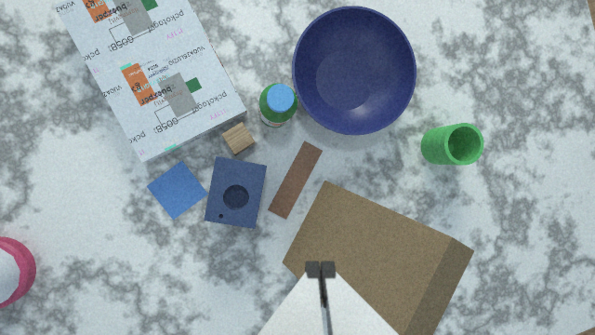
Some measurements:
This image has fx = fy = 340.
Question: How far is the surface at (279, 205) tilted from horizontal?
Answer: approximately 0 deg

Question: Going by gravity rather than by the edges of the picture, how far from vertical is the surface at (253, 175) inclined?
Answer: approximately 90 deg

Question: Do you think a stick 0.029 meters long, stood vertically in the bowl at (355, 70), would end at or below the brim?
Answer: yes

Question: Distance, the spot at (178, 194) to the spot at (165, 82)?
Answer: approximately 0.149 meters

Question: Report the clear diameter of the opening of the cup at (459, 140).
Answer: approximately 0.047 meters

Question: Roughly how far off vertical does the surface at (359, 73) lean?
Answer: approximately 90 deg

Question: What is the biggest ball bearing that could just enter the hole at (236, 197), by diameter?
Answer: approximately 0.032 meters

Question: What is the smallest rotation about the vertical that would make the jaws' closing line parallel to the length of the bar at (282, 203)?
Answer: approximately 62 deg

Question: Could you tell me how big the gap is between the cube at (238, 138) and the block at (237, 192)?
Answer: approximately 0.005 meters

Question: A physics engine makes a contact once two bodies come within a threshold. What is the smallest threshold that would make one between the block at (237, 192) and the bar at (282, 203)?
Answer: approximately 0.015 meters

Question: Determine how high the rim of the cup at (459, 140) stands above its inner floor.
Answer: approximately 0.061 meters

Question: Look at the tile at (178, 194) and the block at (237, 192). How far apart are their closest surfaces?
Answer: approximately 0.007 meters

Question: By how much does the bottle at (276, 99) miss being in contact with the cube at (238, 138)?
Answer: approximately 0.025 meters

